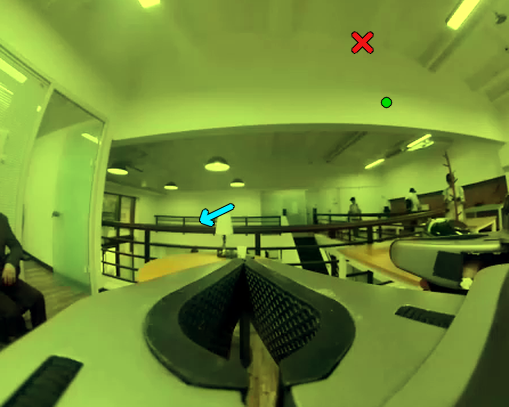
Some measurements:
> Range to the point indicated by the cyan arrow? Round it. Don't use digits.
Six hundred sixty-four centimetres.
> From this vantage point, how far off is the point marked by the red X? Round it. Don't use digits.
One hundred seventy-seven centimetres.
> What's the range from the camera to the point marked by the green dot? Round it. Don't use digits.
One hundred seventy-five centimetres.
